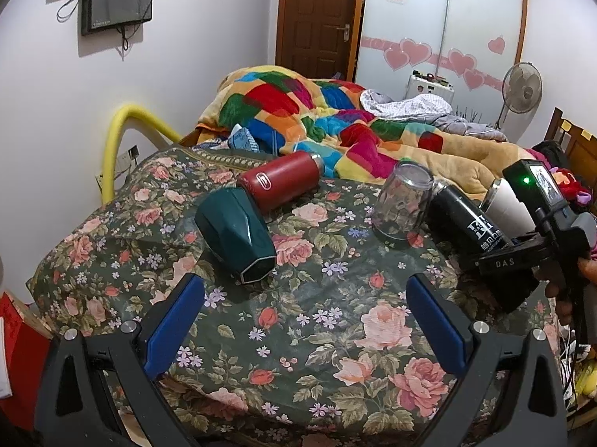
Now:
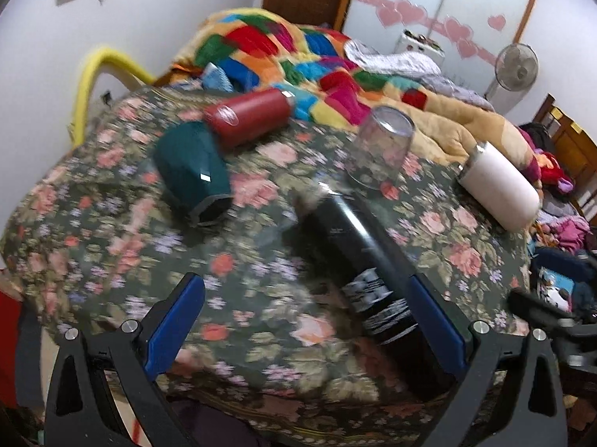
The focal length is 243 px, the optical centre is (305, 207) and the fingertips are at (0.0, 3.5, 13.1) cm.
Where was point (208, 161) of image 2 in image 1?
[249, 224]
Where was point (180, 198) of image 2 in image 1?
[224, 258]
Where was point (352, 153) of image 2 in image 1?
[378, 208]
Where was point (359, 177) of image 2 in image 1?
[387, 230]
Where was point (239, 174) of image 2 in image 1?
[277, 235]
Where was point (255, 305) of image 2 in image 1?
[299, 352]
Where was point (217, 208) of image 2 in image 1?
[260, 268]
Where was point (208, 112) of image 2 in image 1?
[244, 177]
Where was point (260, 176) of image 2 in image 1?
[297, 237]
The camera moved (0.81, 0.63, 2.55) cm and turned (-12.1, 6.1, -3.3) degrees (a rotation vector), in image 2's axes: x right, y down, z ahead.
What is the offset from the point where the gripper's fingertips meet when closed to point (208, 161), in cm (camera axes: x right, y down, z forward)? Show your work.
Match in image 1: (249, 224)
Lens distortion: too large to triangulate
Depth ≈ 19.7 cm
Right of the camera ≈ -8.4 cm
Down from the camera ≈ -4.0 cm
From the fingertips = (right, down, depth) − fingertips = (-8.4, -4.0, 19.7) − (0.0, 3.5, 13.1) = (-8.4, -7.5, 6.6) cm
Would closing now pinch that exact spot? no
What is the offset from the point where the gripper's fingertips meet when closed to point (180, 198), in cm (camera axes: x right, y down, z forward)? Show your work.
Match in image 1: (224, 258)
Lens distortion: too large to triangulate
Depth ≈ 18.9 cm
Right of the camera ≈ -10.7 cm
Down from the camera ≈ -0.8 cm
From the fingertips = (right, down, depth) − fingertips = (-10.7, -0.8, 18.9) − (0.0, 3.5, 13.1) = (-10.7, -4.3, 5.8) cm
Would closing now pinch that exact spot? no
